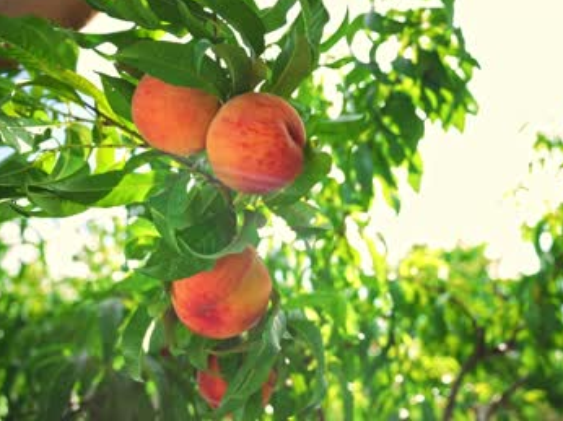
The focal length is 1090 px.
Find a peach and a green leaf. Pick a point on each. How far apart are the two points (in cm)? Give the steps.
Peach: at (256, 143), depth: about 78.2 cm
Green leaf: at (18, 39), depth: about 79.3 cm
Offset in the image plane: about 18.9 cm
Depth offset = 79.3 - 78.2 = 1.1 cm
Straight-line distance = sqrt(offset in the image plane^2 + depth offset^2) = sqrt(18.9^2 + 1.1^2) = 18.9 cm
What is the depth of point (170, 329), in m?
0.912
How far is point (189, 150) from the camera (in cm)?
82.4
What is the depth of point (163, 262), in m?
0.808
